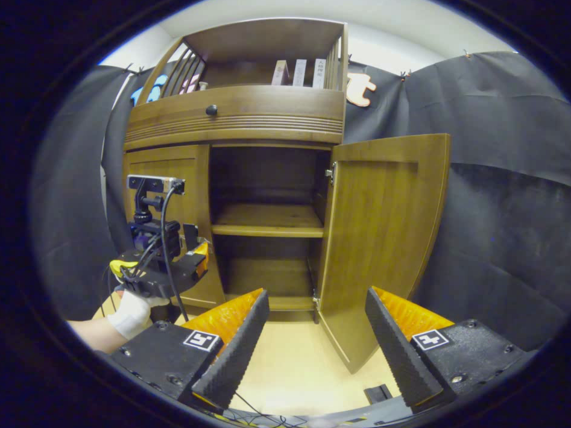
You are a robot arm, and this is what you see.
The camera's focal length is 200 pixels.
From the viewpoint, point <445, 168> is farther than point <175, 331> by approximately 0.049 m.
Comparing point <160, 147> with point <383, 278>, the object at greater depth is point <160, 147>.
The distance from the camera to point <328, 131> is 0.370 m.
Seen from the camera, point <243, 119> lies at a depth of 0.359 m.
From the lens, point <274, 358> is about 0.402 m away.
